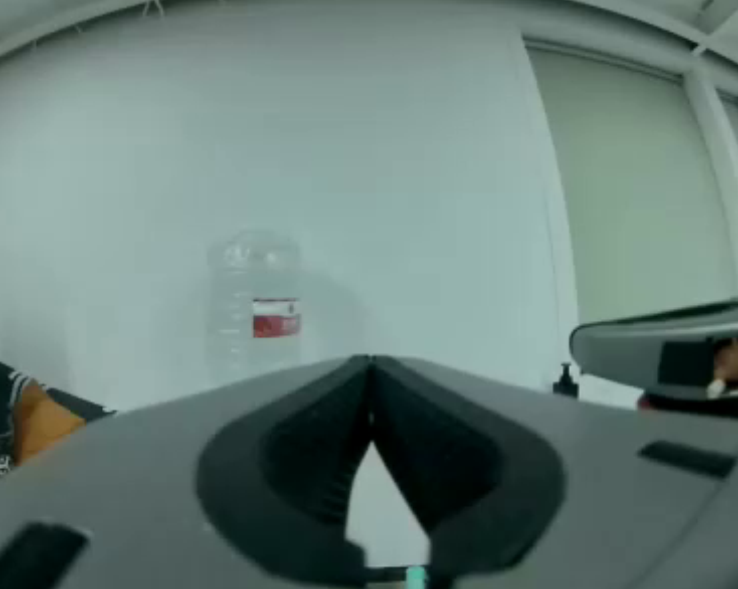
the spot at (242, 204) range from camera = 1.062 m
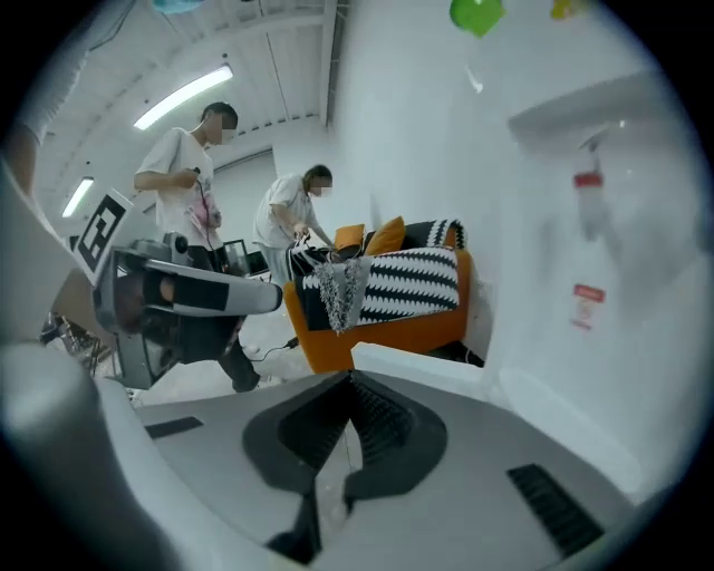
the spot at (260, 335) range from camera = 1.336 m
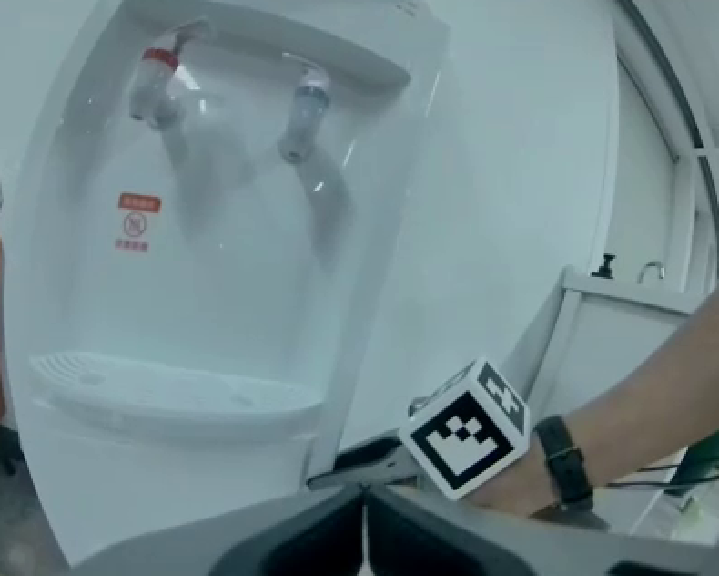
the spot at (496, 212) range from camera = 0.644 m
